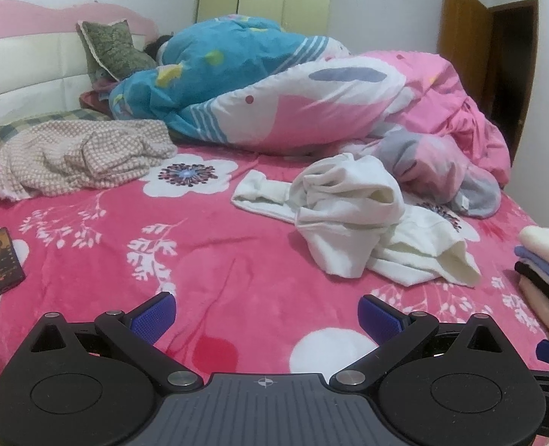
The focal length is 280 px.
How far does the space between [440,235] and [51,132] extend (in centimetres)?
91.1

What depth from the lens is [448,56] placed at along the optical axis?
170.9cm

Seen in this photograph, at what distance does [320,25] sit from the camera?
1740 mm

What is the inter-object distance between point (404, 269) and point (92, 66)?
123.4 cm

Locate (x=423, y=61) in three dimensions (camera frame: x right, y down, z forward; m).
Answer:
(0.542, -0.584, 0.806)

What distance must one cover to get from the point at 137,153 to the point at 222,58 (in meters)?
0.344

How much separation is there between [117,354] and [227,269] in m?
0.285

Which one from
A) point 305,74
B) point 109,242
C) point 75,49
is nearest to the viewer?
point 109,242

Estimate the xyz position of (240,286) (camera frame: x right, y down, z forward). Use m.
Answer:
(-0.040, 0.076, 0.332)

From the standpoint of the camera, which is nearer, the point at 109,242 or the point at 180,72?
the point at 109,242

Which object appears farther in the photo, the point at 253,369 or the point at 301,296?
the point at 301,296

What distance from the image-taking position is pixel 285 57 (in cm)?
71.7

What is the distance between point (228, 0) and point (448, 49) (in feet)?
5.811

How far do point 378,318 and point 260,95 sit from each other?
602 mm

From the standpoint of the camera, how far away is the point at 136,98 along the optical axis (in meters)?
0.683

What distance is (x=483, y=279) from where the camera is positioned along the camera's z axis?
0.397m

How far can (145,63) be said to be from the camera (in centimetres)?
94.0

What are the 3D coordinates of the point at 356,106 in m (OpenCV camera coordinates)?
(0.200, -0.285, 0.636)

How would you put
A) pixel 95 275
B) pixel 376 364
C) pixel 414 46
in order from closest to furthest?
pixel 376 364, pixel 95 275, pixel 414 46

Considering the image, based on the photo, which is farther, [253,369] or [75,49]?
[75,49]

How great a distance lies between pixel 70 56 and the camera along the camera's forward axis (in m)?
0.726

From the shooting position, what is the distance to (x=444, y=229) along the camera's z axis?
411mm

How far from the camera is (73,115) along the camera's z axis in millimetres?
756
